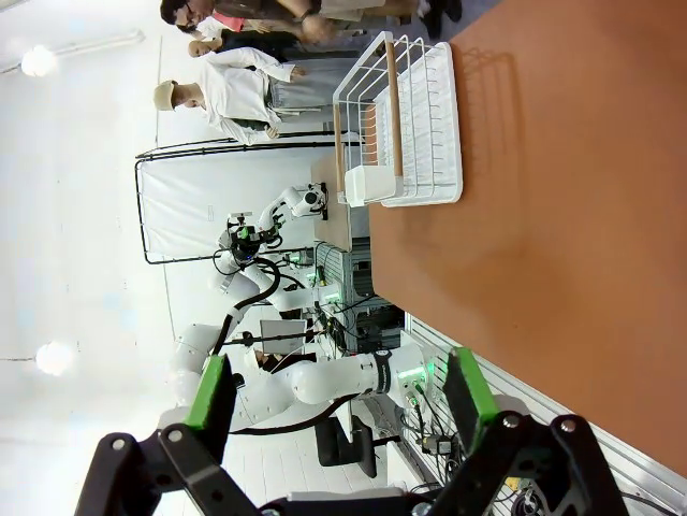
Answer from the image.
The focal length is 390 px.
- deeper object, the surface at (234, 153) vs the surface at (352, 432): The surface at (234, 153)
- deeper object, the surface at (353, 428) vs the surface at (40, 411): The surface at (40, 411)
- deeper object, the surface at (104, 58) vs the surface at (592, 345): The surface at (104, 58)
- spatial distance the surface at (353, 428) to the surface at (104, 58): 4.66 m
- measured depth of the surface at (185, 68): 3.76 m
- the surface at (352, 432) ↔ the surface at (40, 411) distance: 3.78 m
